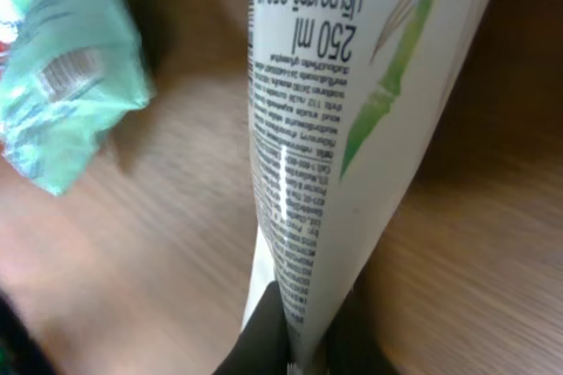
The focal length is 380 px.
Q1. Say how the jaws should travel, in their own frame, to arrive at the green packet @ (72, 83).
A) right: 91 mm, up: 39 mm and forward: 72 mm
B) left: 91 mm, down: 39 mm and forward: 72 mm
C) right: 91 mm, down: 39 mm and forward: 72 mm
D) left: 91 mm, up: 39 mm and forward: 72 mm
A1. D

Q2. Tell me the distance from the viewpoint to the tube @ (364, 18).
A) 105 mm
B) 56 mm
A2. B

Q3. camera image wise should i go up or down to be aiming at the tube @ (364, 18)
A) up
B) down
A3. A

